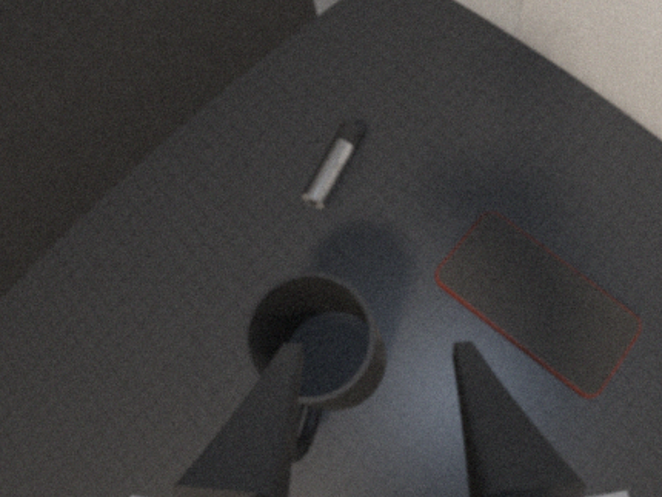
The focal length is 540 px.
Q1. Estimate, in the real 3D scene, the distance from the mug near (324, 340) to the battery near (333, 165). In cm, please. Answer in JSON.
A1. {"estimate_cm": 13.1}

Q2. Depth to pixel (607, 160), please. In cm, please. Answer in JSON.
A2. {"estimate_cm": 38.9}

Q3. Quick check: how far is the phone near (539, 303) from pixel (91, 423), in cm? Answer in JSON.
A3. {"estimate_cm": 35.0}

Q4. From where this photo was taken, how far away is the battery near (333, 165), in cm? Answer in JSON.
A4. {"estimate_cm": 40.4}

